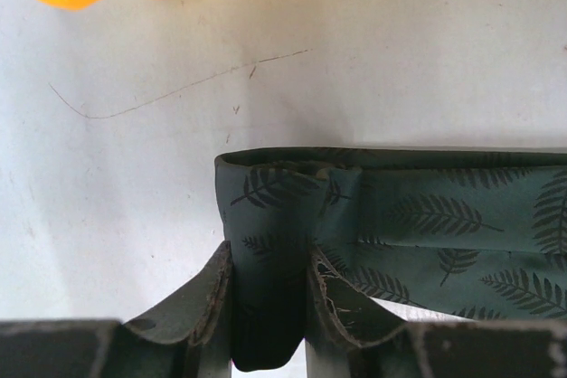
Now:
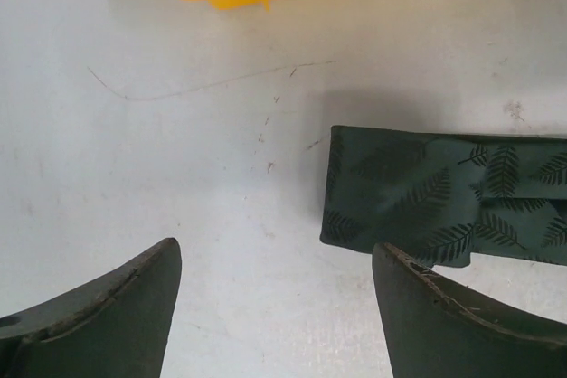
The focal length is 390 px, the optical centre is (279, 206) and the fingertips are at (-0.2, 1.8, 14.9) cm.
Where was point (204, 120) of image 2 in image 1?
[162, 139]
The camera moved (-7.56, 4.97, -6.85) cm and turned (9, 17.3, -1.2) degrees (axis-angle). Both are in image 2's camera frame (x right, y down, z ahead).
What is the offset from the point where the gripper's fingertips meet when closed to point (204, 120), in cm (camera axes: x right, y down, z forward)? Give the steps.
Same point in image 1: (162, 139)
Lens distortion: small
Corrected for the turn = (162, 139) rotated by (-9, -17.3, 1.2) degrees = (20, 192)
Disparity in x = 20 - 204 = -184 px
Pixels from centre = 20 - 279 = -259 px
Depth = (focal length * move right - pixels from centre * move ahead) / disparity = (390 * (-7.56) - (-259) * (-6.85)) / (-184) = (-2948.4 - 1774.15) / (-184) = -4722.55 / (-184) = 25.7 cm
Right of the camera = (x - centre x) * depth / focal length = (204 - 279) * 25.7 / 390 = -4.9 cm
Down from the camera = (y - centre y) * depth / focal length = (120 - 206) * 25.7 / 390 = -5.7 cm
Offset = (right, down, depth) - fingertips = (-4.9, -5.7, 25.7) - (-0.2, 1.8, 14.9) = (-4.7, -7.5, 10.8) cm
Between the fingers? no
